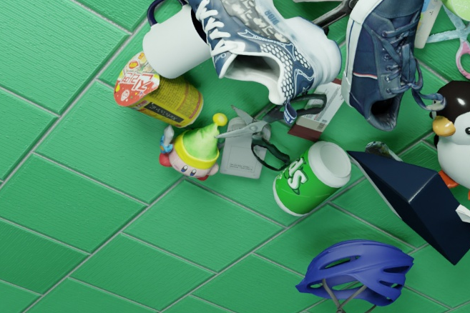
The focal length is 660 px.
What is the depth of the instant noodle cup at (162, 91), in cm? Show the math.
Edges: (120, 72), (196, 118)
True span parallel to the image plane ≈ 13.9 cm
Apparent span = √((196 - 120)² + (118 - 72)²) = 89 px
Distance = focal length × true span / apparent span = 660 × 13.9 / 89 = 103.1 cm
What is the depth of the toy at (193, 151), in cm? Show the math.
Edges: (159, 154), (219, 154)
True span parallel to the image plane ≈ 10.3 cm
Apparent span = 219 - 159 = 60 px
Distance = focal length × true span / apparent span = 660 × 10.3 / 60 = 113.3 cm
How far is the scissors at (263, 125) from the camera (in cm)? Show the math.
Edges: (320, 93), (272, 170)
True span parallel to the image plane ≈ 15.3 cm
Apparent span = √((320 - 272)² + (170 - 93)²) = 91 px
Distance = focal length × true span / apparent span = 660 × 15.3 / 91 = 111.0 cm
